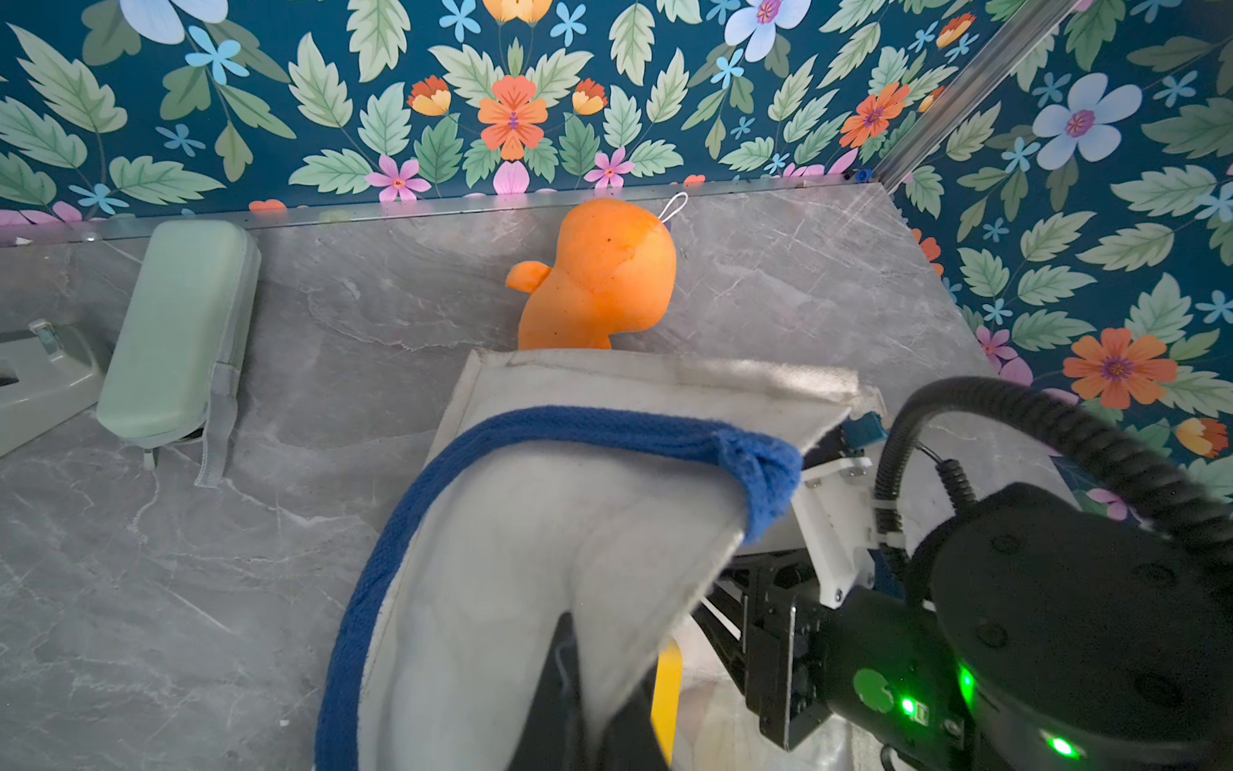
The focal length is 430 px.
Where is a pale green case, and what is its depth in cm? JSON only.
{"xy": [181, 334], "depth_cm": 32.5}
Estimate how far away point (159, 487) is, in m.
0.321
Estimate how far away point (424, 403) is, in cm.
38.6
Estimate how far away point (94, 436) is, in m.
0.326
